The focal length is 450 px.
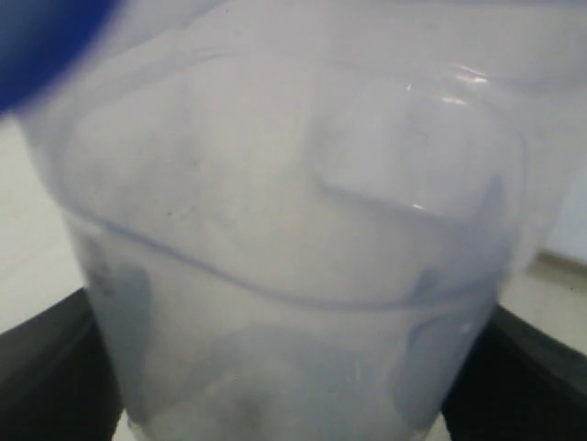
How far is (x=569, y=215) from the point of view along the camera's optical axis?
9.63 inches

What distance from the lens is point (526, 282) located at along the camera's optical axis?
21.2 centimetres

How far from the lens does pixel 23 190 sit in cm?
27.1

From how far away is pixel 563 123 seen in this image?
309mm

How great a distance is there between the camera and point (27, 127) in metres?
0.322

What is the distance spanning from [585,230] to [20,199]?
12.25 inches

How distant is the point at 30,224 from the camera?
24.8cm

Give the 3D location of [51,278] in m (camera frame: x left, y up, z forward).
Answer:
(0.114, -0.038, 0.217)

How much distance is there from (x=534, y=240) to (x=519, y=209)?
0.023 metres

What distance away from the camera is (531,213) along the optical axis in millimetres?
246

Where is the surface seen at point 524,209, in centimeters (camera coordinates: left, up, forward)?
(-12.7, -0.5, 24.8)

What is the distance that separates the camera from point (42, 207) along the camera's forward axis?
0.259 m

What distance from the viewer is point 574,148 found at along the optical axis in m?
0.288

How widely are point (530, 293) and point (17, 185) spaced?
287 mm

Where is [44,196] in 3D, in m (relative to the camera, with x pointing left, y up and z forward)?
(0.144, 0.002, 0.266)

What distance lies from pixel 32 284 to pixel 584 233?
10.78 inches

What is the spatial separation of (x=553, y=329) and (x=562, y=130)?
0.541 feet
